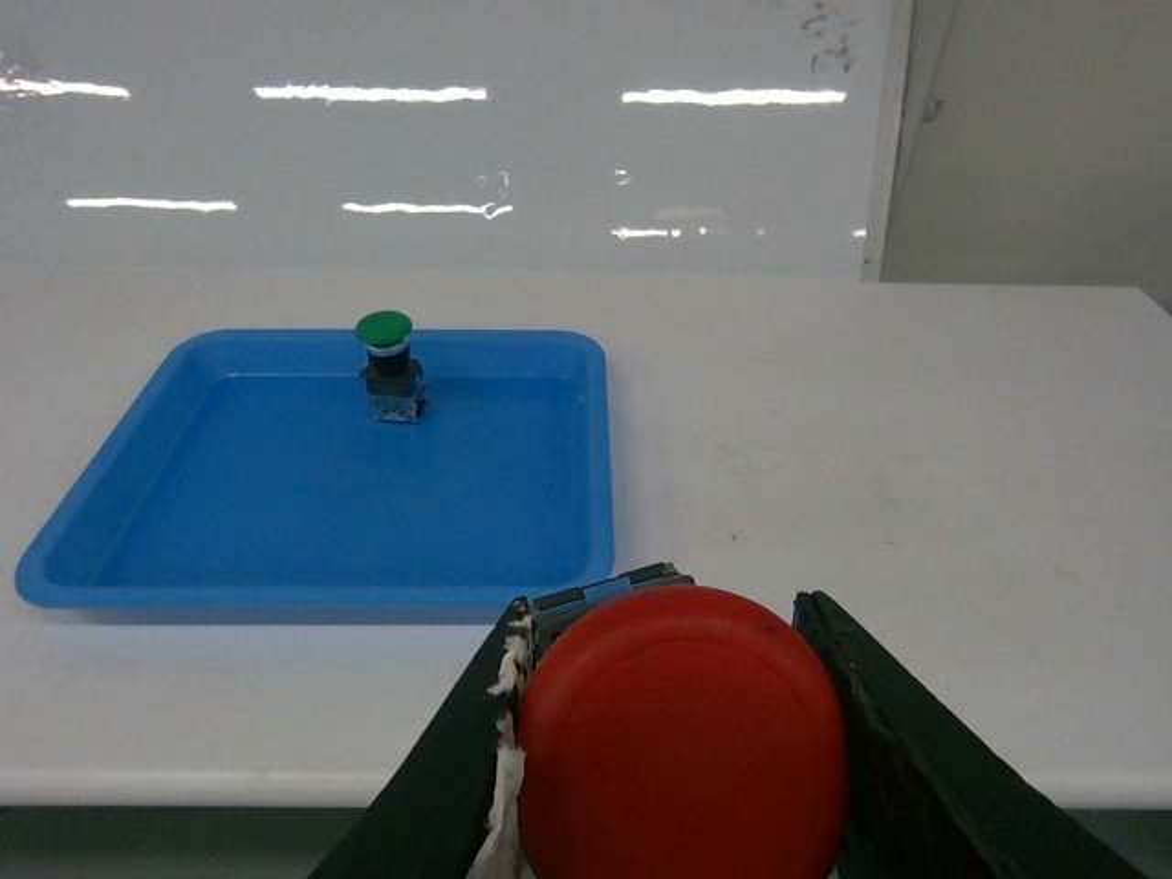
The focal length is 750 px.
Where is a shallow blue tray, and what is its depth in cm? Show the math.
Location: (568, 550)
Endpoints: (81, 477), (610, 477)
Span in the image = 610 - 81 = 529 px
Real span: about 31.6 cm
Depth = focal length * real span / span in the image = 750 * 31.6 / 529 = 44.8 cm
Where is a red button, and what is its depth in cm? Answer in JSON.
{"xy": [682, 733], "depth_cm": 7.6}
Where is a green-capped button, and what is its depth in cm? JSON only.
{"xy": [381, 348], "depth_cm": 47.9}
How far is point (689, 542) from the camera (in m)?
0.457
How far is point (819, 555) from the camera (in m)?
0.455
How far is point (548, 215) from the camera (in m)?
0.697
